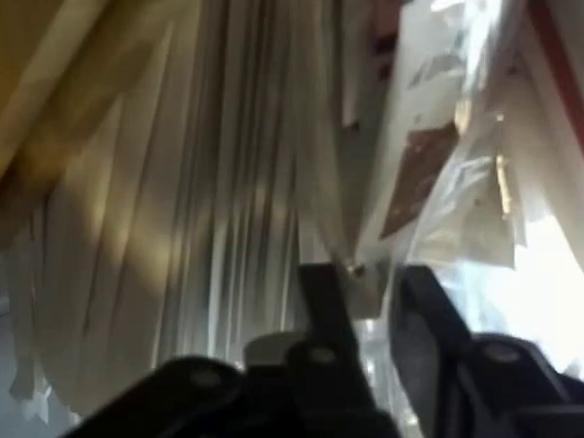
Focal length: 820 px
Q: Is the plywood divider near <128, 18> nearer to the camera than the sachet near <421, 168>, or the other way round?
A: plywood divider
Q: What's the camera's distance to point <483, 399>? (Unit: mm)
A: 118
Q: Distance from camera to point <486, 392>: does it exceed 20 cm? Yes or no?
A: No
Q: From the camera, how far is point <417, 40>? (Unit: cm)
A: 13.3
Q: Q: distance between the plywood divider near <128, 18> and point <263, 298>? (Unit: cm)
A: 9.2
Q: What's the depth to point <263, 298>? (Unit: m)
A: 0.194
